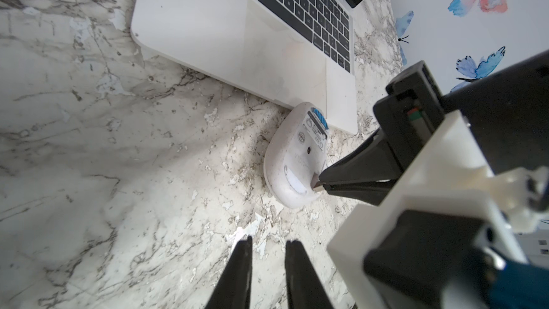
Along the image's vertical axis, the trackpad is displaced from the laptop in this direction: down.
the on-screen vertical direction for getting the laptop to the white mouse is down
